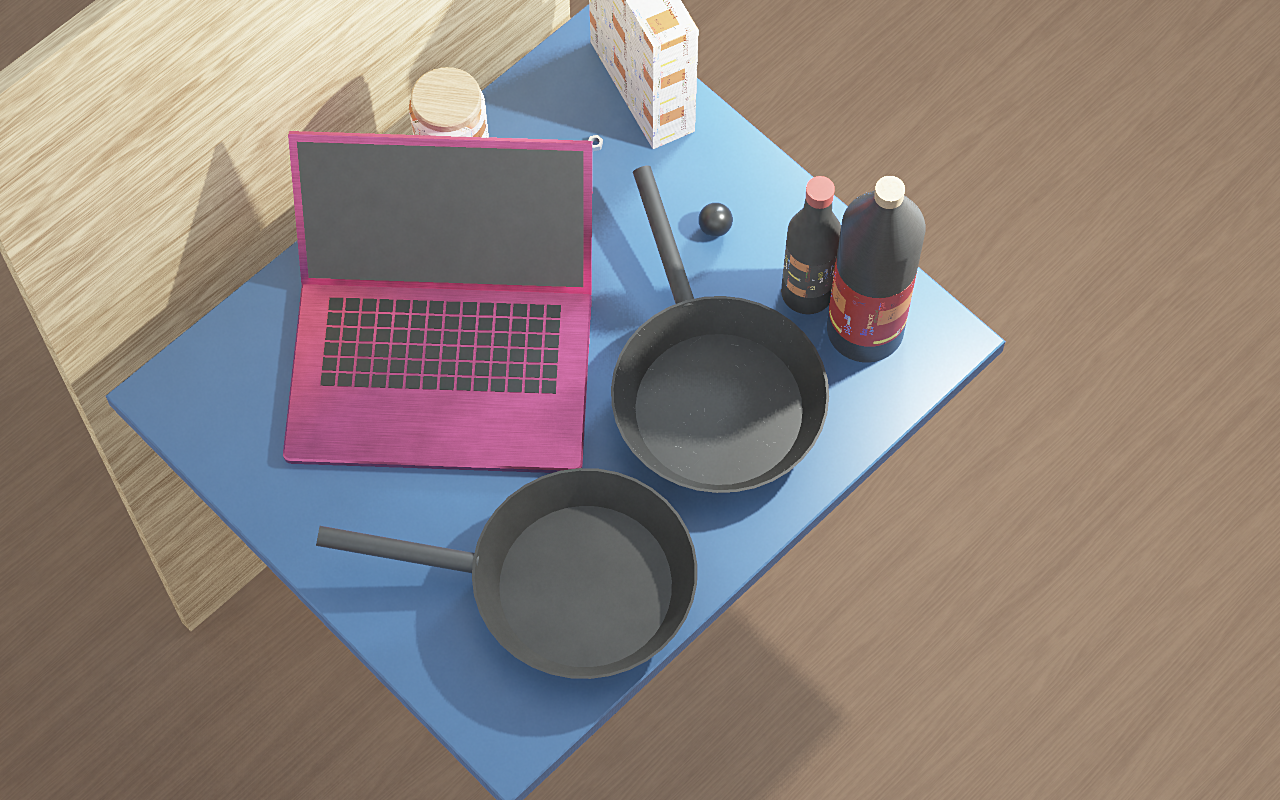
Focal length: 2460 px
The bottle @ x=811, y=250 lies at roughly 2.7 m from the camera.
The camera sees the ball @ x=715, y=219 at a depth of 2.8 m.
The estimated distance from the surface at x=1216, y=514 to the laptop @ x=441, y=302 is 1.4 m.
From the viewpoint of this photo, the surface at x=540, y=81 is 2.9 m away.
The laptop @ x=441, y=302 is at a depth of 2.8 m.
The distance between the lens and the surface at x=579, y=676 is 2.6 m.
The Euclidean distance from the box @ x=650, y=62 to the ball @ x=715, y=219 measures 0.2 m.
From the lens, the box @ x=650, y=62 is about 2.7 m away.
